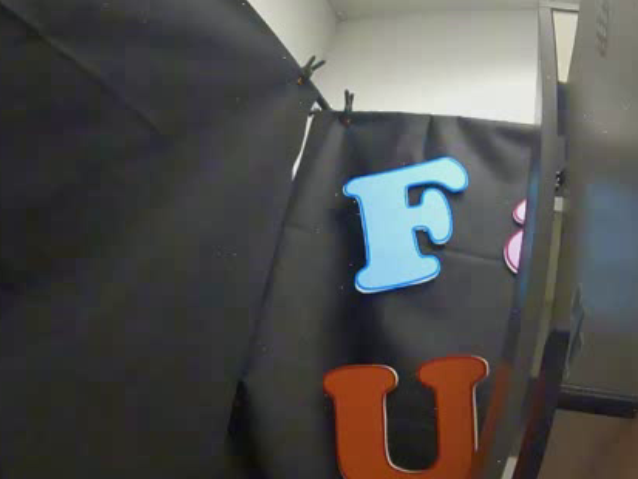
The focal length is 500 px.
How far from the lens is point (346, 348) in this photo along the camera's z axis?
39.20 inches

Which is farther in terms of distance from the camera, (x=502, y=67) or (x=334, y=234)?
(x=502, y=67)

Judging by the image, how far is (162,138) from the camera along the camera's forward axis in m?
0.772

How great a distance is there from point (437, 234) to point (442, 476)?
0.569 meters

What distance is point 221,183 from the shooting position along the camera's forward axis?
0.933 m

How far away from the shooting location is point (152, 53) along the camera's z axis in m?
0.713

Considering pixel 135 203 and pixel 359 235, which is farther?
pixel 359 235

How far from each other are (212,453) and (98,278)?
0.468m

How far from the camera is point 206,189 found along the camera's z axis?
0.887 metres

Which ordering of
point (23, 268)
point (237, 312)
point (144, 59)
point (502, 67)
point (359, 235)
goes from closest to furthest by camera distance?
point (23, 268)
point (144, 59)
point (237, 312)
point (359, 235)
point (502, 67)

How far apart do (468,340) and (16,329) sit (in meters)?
0.793

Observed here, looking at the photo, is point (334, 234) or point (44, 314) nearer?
point (44, 314)

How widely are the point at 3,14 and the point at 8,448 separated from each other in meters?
0.639

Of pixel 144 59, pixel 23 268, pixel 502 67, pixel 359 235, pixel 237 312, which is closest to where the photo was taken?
pixel 23 268

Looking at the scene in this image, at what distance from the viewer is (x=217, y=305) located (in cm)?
91.5

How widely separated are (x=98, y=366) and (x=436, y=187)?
827 millimetres

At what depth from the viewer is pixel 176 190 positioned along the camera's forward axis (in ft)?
2.668

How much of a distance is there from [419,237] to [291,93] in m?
0.490

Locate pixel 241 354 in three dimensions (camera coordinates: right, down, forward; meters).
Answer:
(-0.158, 0.265, 0.988)

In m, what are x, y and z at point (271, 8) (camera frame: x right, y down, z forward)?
(-0.169, -0.964, 1.647)

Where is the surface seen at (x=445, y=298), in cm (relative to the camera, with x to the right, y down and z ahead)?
(25.9, 13.5, 99.2)

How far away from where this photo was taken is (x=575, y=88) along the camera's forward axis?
392 millimetres

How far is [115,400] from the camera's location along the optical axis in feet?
2.238
